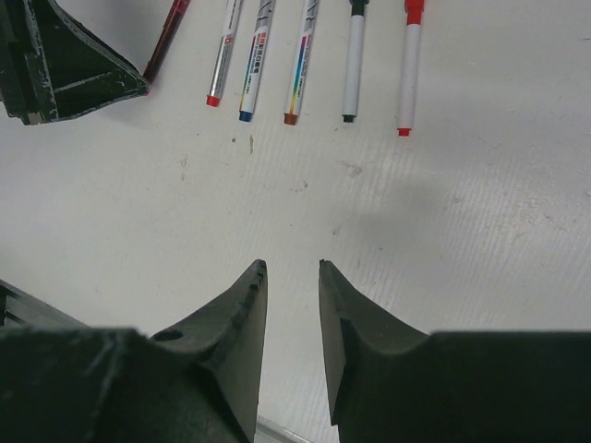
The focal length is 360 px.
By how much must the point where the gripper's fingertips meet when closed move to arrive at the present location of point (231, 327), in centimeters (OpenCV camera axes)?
(-1.3, 0.5, -7.2)

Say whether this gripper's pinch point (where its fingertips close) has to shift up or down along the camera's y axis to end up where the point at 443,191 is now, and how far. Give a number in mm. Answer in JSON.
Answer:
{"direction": "up", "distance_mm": 40}

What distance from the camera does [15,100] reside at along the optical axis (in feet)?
0.725

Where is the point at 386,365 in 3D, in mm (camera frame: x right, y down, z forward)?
(11, 18, 46)

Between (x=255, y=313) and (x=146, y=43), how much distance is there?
0.305 metres

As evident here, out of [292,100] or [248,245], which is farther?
[248,245]

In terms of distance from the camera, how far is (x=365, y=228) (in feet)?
0.885

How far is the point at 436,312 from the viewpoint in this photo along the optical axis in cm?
26.0

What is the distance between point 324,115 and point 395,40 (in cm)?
7.0

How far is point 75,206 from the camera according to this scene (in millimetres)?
369

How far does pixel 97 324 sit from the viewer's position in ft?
1.253

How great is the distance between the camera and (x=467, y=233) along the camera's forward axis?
24.6cm

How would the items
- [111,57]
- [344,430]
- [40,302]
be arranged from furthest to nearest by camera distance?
[40,302], [111,57], [344,430]

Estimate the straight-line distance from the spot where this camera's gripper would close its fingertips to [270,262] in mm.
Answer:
153

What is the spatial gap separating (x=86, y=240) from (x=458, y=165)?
35.7 centimetres

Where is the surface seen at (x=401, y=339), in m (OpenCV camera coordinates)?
(0.020, 0.023, 0.070)

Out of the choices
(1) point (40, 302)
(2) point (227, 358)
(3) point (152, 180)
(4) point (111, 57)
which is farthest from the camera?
(1) point (40, 302)

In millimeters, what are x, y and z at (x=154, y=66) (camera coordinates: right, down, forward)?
(-123, -136, 309)

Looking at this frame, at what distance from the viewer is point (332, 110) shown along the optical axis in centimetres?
26.6

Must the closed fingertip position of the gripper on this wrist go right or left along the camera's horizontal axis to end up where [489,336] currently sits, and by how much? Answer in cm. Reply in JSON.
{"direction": "right", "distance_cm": 2.0}

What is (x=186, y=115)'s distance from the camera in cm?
30.9

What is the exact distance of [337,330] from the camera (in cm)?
8.4

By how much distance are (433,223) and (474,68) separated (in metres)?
0.105

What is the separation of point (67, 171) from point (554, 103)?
1.380 ft

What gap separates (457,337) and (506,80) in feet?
0.811

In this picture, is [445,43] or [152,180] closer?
[445,43]

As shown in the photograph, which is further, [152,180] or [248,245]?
[152,180]
